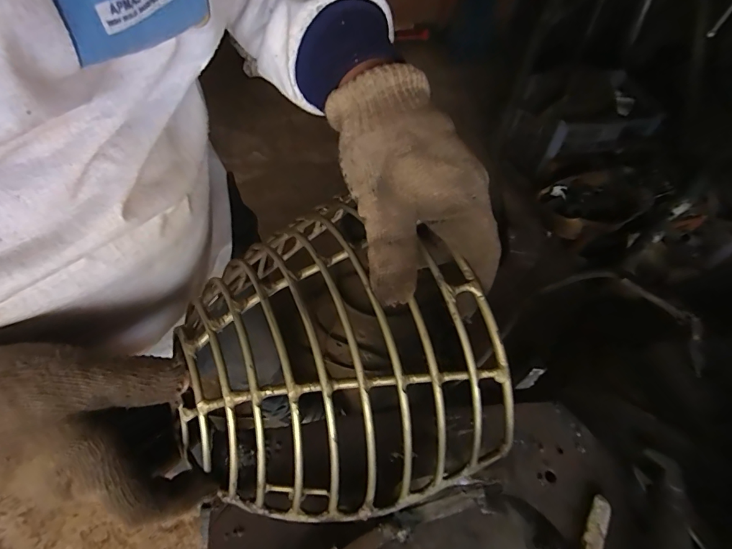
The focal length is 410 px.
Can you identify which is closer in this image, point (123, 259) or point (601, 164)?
point (123, 259)

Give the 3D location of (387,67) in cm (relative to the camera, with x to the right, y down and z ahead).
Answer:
(1.2, -11.7, 23.4)

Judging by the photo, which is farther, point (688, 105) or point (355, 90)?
point (688, 105)

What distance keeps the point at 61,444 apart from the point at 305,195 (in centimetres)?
141.8

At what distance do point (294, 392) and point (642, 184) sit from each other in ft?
4.980

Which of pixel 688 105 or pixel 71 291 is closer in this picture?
pixel 71 291

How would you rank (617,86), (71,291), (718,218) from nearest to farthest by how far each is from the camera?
(71,291) < (718,218) < (617,86)

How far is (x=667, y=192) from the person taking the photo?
1.328m

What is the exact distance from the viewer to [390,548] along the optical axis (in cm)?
26.3

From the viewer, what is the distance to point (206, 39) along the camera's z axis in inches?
9.44

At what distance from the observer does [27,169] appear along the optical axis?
0.669ft

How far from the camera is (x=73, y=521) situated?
968 mm

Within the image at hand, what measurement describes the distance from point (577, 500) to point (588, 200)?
4.513 feet

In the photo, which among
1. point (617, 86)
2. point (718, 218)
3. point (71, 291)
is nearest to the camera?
point (71, 291)

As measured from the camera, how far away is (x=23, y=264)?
8.16 inches

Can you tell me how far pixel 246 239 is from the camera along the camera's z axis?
1.580ft

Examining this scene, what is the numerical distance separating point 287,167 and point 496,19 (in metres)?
1.181

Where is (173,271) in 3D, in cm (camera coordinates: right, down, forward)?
(-13.8, -0.3, 29.6)

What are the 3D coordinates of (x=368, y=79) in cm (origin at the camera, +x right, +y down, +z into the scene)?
(0.1, -11.0, 23.3)

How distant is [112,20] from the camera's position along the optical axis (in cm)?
16.7

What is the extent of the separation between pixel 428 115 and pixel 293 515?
0.255 m

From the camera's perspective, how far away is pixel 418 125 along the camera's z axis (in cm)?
23.0

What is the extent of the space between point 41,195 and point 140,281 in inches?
3.22
